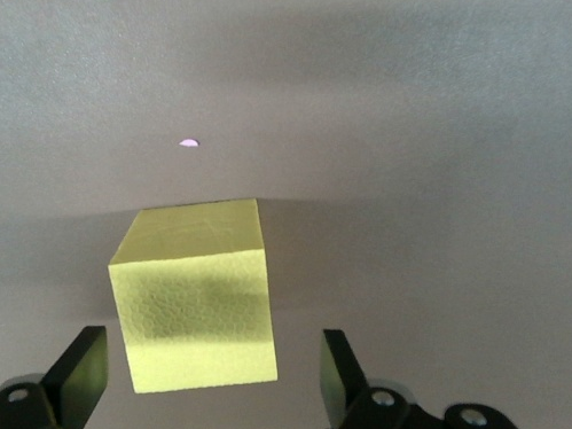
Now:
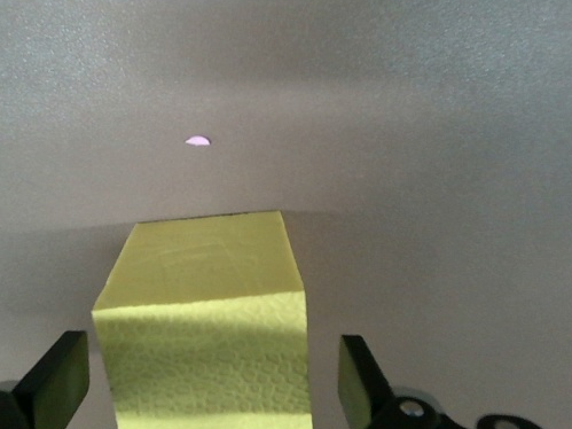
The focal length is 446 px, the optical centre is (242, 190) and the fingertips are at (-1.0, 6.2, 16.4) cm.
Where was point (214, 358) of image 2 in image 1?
[199, 301]
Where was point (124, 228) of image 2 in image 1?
[131, 214]
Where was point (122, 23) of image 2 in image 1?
[128, 52]
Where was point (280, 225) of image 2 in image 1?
[254, 208]
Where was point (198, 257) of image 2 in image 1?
[188, 231]
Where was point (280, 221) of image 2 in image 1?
[254, 205]
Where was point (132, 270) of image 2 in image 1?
[137, 239]
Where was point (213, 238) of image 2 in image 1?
[200, 218]
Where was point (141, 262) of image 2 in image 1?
[144, 234]
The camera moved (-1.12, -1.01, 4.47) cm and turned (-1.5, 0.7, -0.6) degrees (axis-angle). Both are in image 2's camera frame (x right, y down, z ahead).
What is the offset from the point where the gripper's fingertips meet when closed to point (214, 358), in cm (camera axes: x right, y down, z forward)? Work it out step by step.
Match in image 1: (199, 301)
Lens distortion: small
With the camera's turn undone = (199, 301) rotated by (1.5, -0.7, 0.6) degrees = (193, 288)
Shift in y = 288 - 358 = -70 px
Pixels from centre = 288 - 190 = 98 px
Depth = (focal length * move down - pixels from centre * move ahead) / shift = (446 * (-1.01) - 98 * 4.47) / (-70) = (-450.46 - 438.06) / (-70) = -888.52 / (-70) = 12.7 cm
Right of the camera = (x - centre x) * depth / focal length = (214 - 242) * 12.7 / 446 = -0.8 cm
Down from the camera = (y - centre y) * depth / focal length = (358 - 190) * 12.7 / 446 = 4.8 cm
Offset = (right, down, depth) - fingertips = (-0.8, 4.8, 12.7) - (-1.0, 6.2, 16.4) = (0.2, -1.4, -3.7) cm
If I closed now, would that point be between the fingertips? maybe
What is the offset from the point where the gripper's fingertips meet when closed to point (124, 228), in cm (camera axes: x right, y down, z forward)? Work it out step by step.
Match in image 1: (131, 214)
Lens distortion: small
With the camera's turn undone = (131, 214) rotated by (1.5, -0.7, 0.6) degrees = (125, 201)
Shift in y = 201 - 228 = -27 px
Pixels from centre = 201 - 190 = 11 px
Depth = (focal length * move down - pixels from centre * move ahead) / shift = (446 * (-1.01) - 11 * 4.47) / (-27) = (-450.46 - 49.17) / (-27) = -499.63 / (-27) = 18.5 cm
Right of the camera = (x - centre x) * depth / focal length = (124 - 242) * 18.5 / 446 = -4.9 cm
Down from the camera = (y - centre y) * depth / focal length = (228 - 190) * 18.5 / 446 = 1.6 cm
Offset = (right, down, depth) - fingertips = (-4.9, 1.6, 18.5) - (-1.0, 6.2, 16.4) = (-3.9, -4.6, 2.1) cm
If I closed now, would that point be between the fingertips? no
